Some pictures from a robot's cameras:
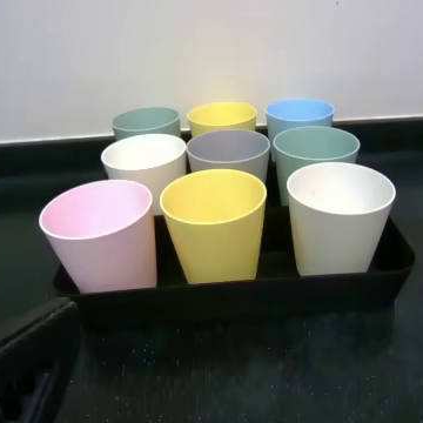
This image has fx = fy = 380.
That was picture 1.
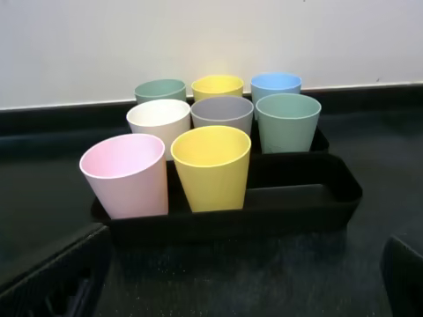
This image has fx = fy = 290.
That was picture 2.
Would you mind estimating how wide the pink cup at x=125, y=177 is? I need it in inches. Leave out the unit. 2.6
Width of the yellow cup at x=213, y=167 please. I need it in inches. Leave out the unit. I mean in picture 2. 2.5
